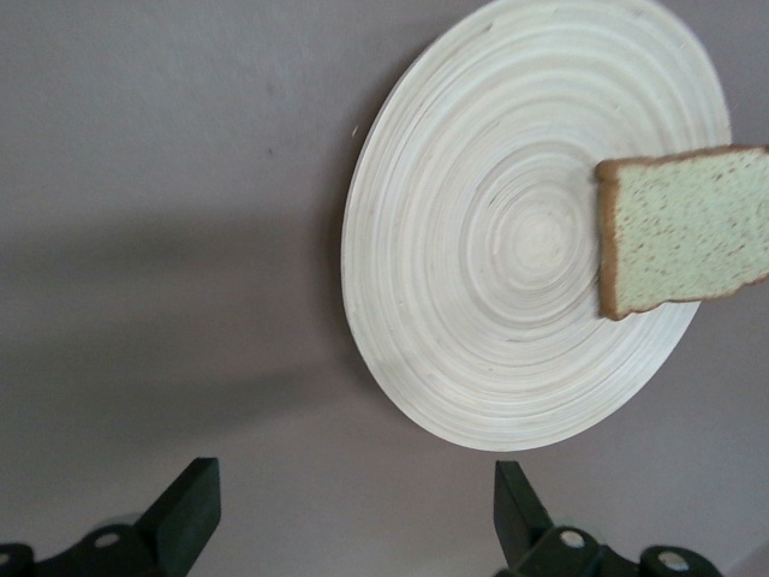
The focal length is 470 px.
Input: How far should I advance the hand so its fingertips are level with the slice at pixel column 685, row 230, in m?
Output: around 0.167 m
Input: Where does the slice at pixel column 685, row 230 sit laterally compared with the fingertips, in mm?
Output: 217 mm to the right
